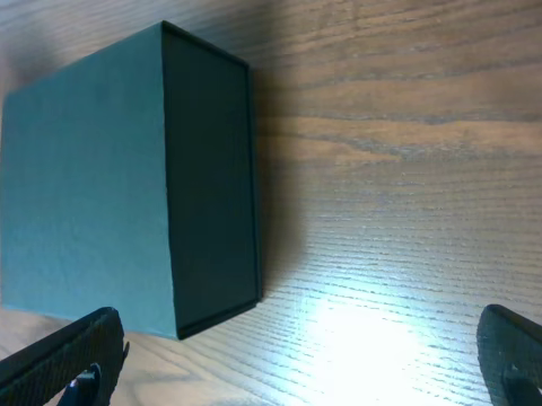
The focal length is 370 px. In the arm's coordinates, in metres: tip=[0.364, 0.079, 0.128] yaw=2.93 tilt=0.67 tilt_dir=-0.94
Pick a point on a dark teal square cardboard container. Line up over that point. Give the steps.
Dark teal square cardboard container: at (129, 193)
Spot straight below the gripper: (418, 260)
Error right in the image ≈ -0.148 m
Error up in the image ≈ 0.039 m
Image right, in the arm's axes = (cos(yaw), sin(yaw)) = (cos(2.93), sin(2.93)) = (-0.978, 0.210)
Image up, in the arm's axes = (-sin(yaw), cos(yaw)) = (-0.210, -0.978)
Move = error right * image right + error up * image up = -0.148 * (-0.978, 0.210) + 0.039 * (-0.210, -0.978) = (0.137, -0.069) m
New position = tip + move = (0.364, 0.079) + (0.137, -0.069) = (0.501, 0.010) m
Length of the move = sqrt(0.137^2 + (-0.069)^2) = 0.153 m
Lined up before the move (within 0.02 m)? 0.153 >= 0.02, so no
